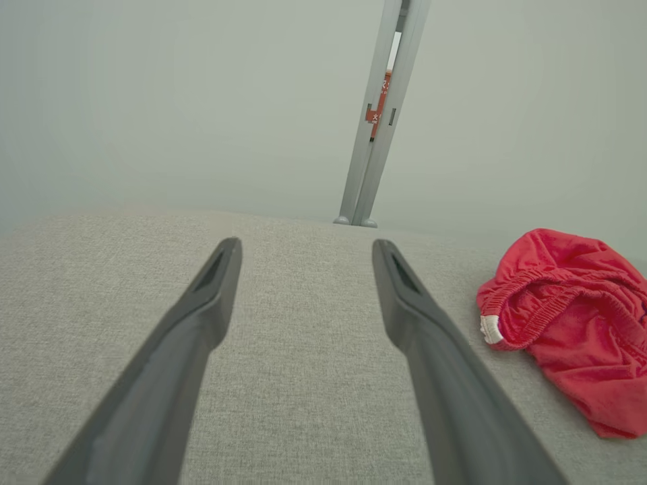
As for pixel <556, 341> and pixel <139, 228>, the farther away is pixel <139, 228>.
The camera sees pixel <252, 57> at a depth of 605 mm.
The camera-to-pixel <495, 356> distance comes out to 292 mm.
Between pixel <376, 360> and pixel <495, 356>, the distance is 108 mm.
